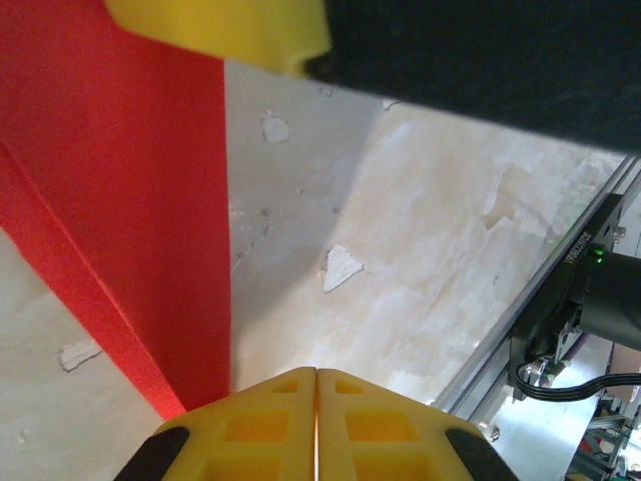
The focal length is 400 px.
[request] Do you think the point at (438, 279) or the point at (377, 423) is closer to the camera?
[reply] the point at (377, 423)
[request] quick q: the point at (103, 18) farther from cam than the point at (480, 173)?
[reply] no
[request] Is the distance from the camera to the point at (510, 340) smaller than the distance from the camera to the point at (455, 229)?
[reply] no
[request] Along the viewing direction, how far away is the point at (130, 166)? I need it in centimetres.
[reply] approximately 6.3 cm
[request] For the log: distance between the point at (438, 279) and the point at (455, 229)? I need it in centimetres.
[reply] approximately 2.0 cm
